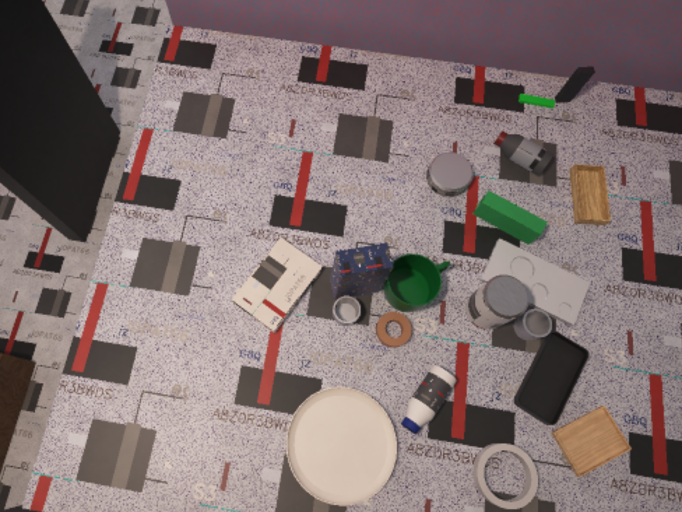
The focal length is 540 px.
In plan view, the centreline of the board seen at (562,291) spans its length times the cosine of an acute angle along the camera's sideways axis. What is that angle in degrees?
27
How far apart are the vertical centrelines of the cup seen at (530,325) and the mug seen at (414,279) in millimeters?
223
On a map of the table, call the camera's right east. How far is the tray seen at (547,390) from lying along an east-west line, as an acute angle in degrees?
58
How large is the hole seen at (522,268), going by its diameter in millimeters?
45
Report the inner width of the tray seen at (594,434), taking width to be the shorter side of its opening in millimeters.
72
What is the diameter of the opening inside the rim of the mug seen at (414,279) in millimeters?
89
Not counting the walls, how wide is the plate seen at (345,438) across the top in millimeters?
181
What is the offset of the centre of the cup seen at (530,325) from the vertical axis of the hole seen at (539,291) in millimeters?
70
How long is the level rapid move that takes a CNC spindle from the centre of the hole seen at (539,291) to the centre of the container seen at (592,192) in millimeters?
232
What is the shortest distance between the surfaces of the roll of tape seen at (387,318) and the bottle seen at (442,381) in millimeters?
58
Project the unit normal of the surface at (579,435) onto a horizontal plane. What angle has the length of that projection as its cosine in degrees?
90
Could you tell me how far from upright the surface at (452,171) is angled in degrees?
90
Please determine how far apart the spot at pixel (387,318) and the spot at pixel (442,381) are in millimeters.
140
